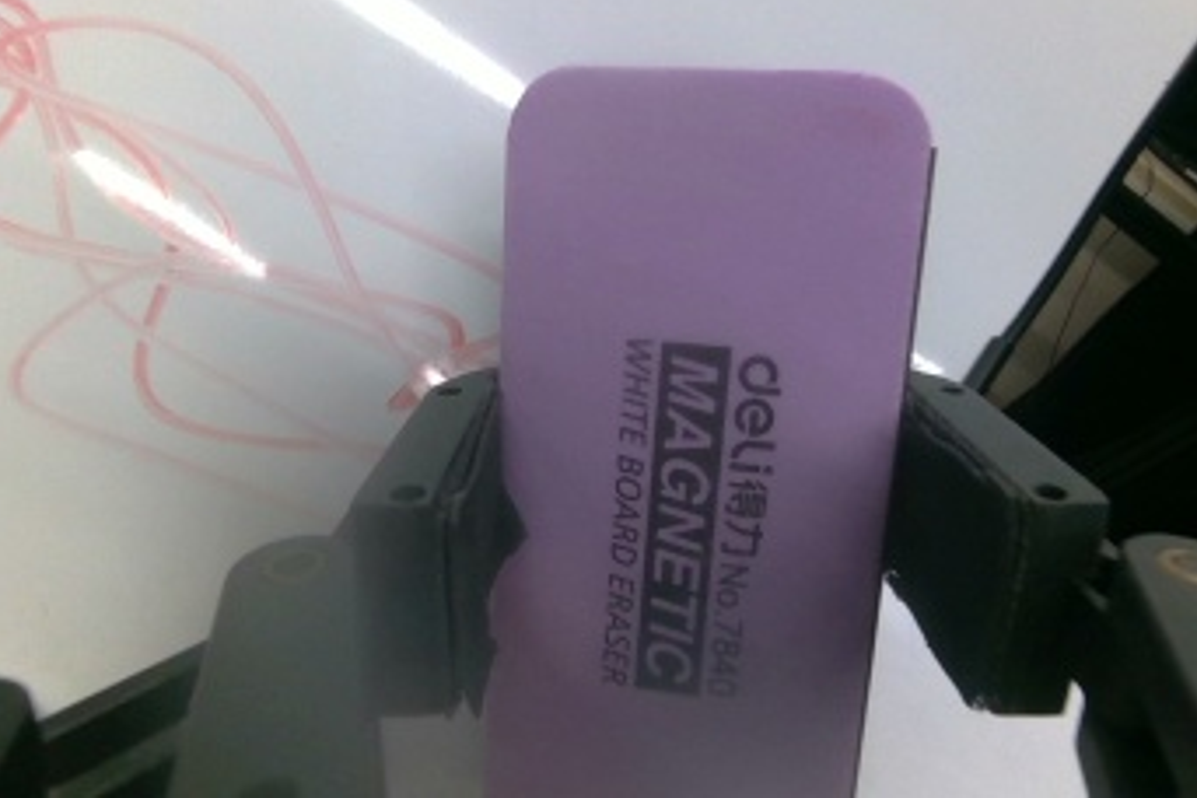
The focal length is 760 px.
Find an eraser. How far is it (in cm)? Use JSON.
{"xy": [719, 190], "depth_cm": 8.0}
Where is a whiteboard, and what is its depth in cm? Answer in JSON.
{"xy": [194, 138], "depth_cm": 12.2}
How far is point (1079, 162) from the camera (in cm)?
13.9
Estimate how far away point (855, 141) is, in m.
0.076
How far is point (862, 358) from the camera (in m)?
0.081
